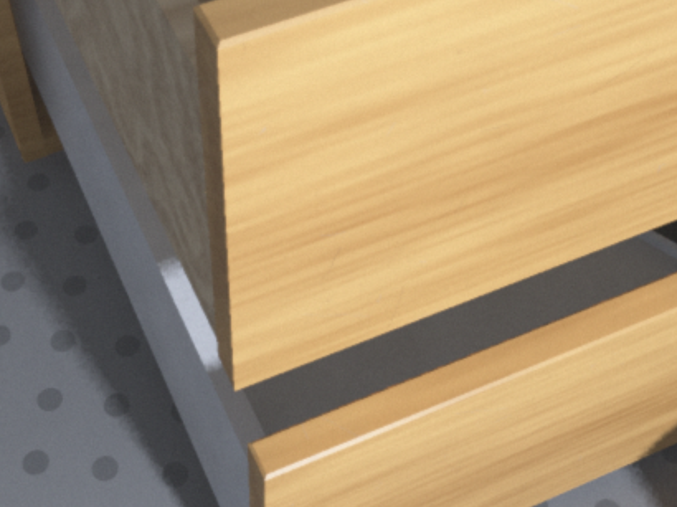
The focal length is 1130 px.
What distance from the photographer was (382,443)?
1.066 feet

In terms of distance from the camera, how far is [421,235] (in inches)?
11.17

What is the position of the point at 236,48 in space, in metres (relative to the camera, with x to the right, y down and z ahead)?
(-0.018, -0.037, 0.200)

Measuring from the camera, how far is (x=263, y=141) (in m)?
0.225

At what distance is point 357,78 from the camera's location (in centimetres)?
22.3

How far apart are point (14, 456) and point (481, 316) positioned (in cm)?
20.6

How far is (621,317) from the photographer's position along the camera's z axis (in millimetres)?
343

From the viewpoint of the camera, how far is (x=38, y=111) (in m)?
0.551

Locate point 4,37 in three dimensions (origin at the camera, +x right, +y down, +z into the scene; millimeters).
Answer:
(-145, -94, 480)

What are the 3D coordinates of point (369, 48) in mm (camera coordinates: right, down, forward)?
(6, -39, 217)

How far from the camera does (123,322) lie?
0.498 metres

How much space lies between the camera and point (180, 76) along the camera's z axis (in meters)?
0.243

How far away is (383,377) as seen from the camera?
1.554 ft
